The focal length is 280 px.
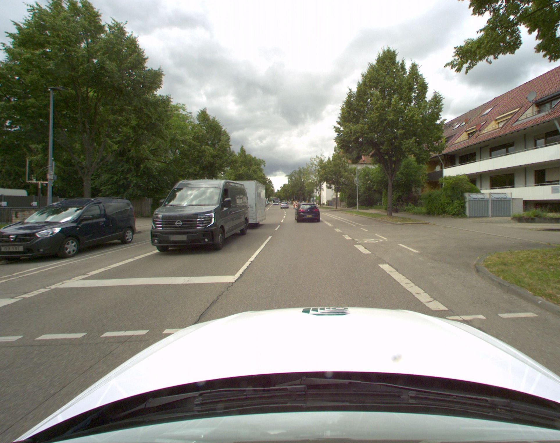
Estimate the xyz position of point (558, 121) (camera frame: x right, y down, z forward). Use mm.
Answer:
(19867, -6966, 16915)

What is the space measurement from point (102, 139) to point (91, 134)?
1.38m

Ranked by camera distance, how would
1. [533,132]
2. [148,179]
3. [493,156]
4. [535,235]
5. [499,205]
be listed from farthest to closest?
1. [148,179]
2. [493,156]
3. [533,132]
4. [499,205]
5. [535,235]

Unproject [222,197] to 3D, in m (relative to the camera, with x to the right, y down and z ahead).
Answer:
(-2.14, -0.96, 11.39)

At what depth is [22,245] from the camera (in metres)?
8.84

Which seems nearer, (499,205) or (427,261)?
(427,261)

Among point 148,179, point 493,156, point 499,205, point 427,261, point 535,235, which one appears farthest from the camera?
point 148,179

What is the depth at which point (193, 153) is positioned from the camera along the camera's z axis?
3118 cm

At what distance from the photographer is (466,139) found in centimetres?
2667

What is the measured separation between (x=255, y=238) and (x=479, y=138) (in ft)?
81.1

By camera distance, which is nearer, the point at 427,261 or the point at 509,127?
the point at 427,261

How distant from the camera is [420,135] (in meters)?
17.9

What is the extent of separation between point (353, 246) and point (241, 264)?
13.2ft

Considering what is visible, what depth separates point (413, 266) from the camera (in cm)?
623

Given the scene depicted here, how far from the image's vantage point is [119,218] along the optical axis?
11627 millimetres

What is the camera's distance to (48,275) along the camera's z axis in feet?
24.2

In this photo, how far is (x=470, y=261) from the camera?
6.24m

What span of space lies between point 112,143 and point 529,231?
21.4m

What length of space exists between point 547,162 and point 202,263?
24866 mm

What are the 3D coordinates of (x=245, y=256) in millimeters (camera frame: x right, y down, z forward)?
(-913, 977, 8409)

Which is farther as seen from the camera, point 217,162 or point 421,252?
point 217,162

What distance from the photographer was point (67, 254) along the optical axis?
30.7 feet

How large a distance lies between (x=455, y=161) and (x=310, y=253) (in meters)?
30.8
